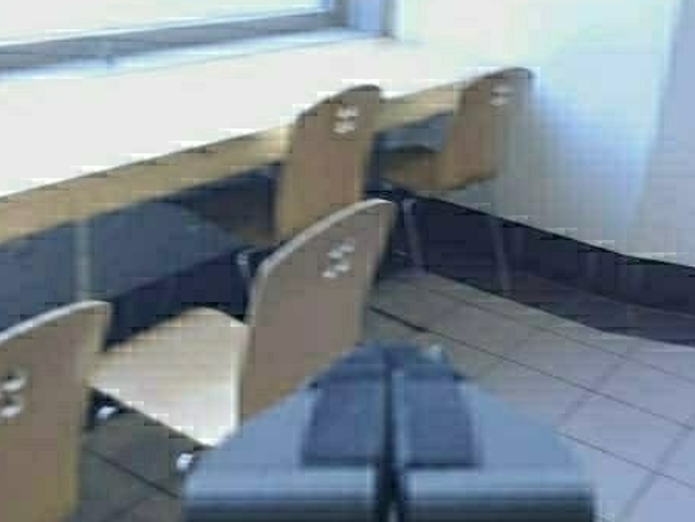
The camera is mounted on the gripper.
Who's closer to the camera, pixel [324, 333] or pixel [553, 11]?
pixel [324, 333]
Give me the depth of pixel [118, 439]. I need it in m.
2.29 metres
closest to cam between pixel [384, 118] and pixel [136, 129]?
pixel [136, 129]
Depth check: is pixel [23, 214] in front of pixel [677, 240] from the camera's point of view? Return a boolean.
true
